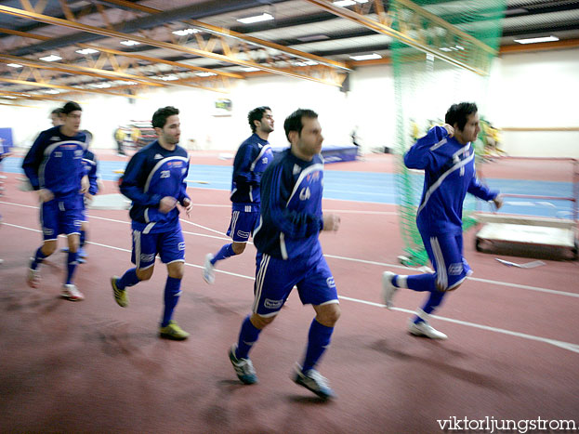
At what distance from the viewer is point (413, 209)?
6.80 m

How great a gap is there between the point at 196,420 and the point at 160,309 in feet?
7.26

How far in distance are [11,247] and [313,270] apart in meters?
6.94

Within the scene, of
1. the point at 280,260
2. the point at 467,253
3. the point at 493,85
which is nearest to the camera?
the point at 280,260

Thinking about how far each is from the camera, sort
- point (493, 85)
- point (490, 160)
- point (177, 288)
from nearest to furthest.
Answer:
point (177, 288) → point (490, 160) → point (493, 85)

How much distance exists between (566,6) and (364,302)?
1806cm

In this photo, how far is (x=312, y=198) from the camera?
2.93 m

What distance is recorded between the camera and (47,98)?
41.6 m

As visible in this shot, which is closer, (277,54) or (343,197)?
(343,197)

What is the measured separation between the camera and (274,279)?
9.63ft

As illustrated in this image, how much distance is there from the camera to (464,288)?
18.2 feet

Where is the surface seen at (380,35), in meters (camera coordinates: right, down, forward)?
(4.53, -9.02, 22.11)

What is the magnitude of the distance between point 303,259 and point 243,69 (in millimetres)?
32177

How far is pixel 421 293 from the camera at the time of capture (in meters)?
5.47

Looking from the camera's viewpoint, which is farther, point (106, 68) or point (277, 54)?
point (106, 68)

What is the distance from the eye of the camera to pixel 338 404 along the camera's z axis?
311 centimetres

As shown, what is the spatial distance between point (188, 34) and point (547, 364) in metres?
21.1

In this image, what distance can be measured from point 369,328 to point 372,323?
0.40ft

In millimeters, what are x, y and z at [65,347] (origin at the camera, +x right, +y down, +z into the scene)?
(-2043, 1187, 3995)

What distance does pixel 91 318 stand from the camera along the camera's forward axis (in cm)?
467

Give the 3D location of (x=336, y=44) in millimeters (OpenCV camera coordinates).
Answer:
(2609, -9527, 24432)

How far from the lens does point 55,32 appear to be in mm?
20348
